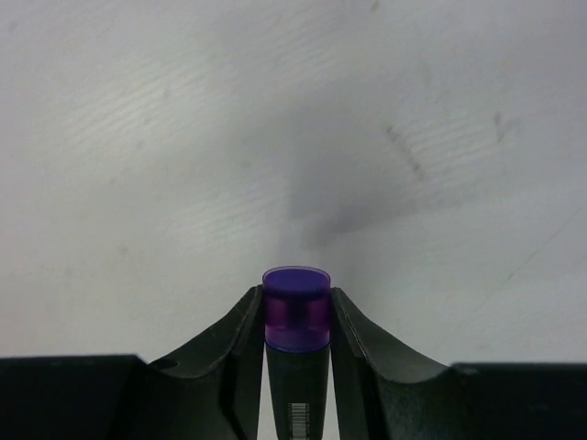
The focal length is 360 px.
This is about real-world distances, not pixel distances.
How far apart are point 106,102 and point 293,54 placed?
0.291 feet

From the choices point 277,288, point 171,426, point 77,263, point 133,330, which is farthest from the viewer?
point 133,330

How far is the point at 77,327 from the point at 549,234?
281mm

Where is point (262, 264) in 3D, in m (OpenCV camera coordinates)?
(-0.020, 0.021, 0.194)

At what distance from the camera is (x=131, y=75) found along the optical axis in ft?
0.511

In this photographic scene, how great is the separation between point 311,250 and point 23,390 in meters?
0.153

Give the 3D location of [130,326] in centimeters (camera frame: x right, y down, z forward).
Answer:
(-10.9, 6.5, 23.0)

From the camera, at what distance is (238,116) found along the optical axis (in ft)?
0.520

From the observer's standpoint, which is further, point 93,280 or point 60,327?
point 60,327

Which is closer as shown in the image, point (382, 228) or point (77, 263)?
point (382, 228)

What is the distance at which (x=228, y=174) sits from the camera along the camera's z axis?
172mm

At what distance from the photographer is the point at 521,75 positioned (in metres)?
0.137

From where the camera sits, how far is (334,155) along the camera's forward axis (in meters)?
0.161

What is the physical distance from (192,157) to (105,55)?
55mm

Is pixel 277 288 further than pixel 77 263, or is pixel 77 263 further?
pixel 77 263

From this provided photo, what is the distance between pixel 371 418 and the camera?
0.224 feet

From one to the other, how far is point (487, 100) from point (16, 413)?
16.4 centimetres

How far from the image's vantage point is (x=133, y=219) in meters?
0.191

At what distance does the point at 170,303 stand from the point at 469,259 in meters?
0.169

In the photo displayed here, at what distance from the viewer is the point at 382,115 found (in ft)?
0.494

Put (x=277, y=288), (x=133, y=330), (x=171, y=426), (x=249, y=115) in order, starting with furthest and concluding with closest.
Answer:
(x=133, y=330)
(x=249, y=115)
(x=277, y=288)
(x=171, y=426)

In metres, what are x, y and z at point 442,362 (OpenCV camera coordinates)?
(0.084, 0.081, 0.211)

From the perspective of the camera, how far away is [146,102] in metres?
0.161
